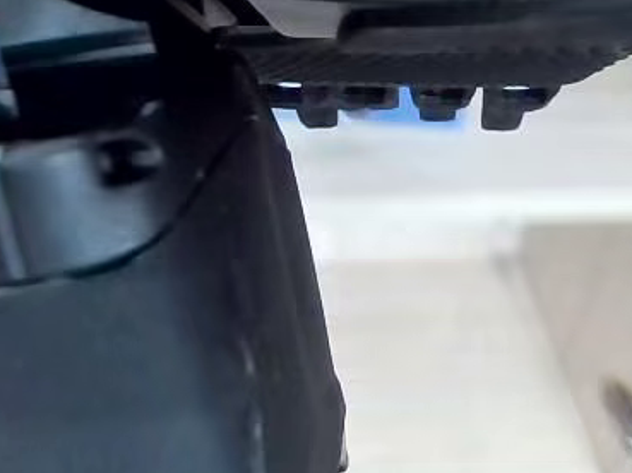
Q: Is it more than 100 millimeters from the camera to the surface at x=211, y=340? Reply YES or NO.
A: NO
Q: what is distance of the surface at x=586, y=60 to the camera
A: around 64 millimeters
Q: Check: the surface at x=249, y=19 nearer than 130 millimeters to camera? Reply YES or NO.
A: YES
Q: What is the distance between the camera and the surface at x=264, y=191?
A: around 65 millimeters
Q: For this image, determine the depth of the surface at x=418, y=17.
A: around 57 millimeters
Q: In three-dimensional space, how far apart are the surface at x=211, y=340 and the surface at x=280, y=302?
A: around 13 millimeters
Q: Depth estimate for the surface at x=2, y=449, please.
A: around 56 millimeters
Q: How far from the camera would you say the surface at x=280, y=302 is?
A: around 66 millimeters
